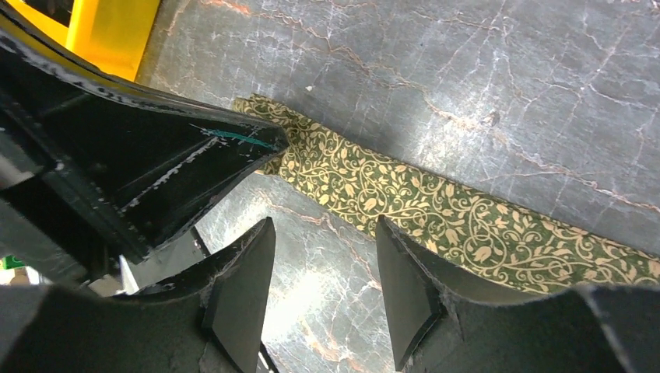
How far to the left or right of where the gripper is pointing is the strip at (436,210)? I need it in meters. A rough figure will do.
Right: 0.05 m
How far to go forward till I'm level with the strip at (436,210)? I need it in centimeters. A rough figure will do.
1 cm
